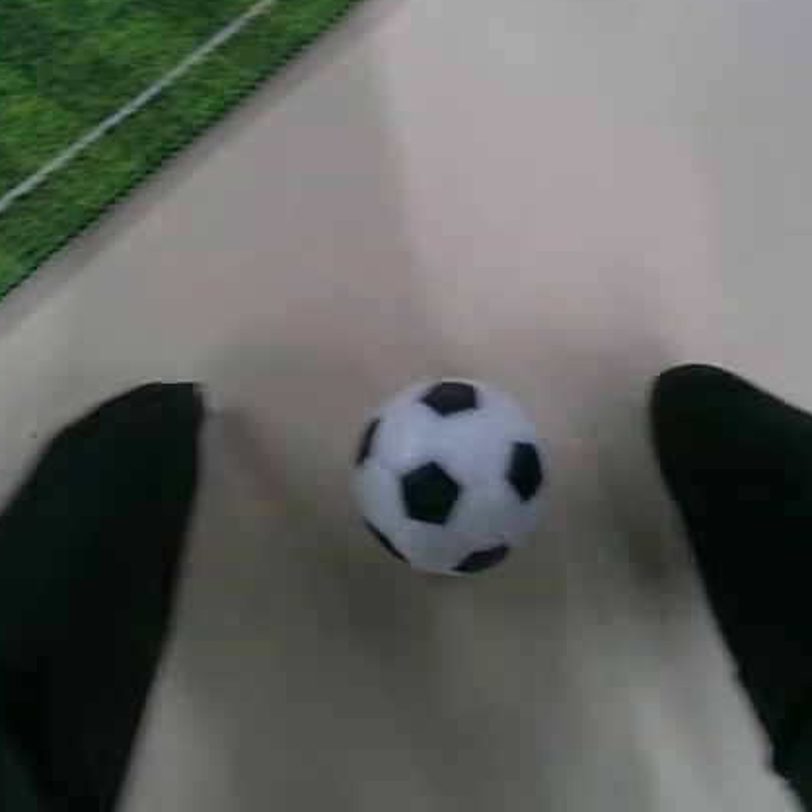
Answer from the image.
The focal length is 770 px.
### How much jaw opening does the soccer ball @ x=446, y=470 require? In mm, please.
Maybe 22 millimeters.

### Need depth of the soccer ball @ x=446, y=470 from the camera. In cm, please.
Estimated at 8.5 centimeters.

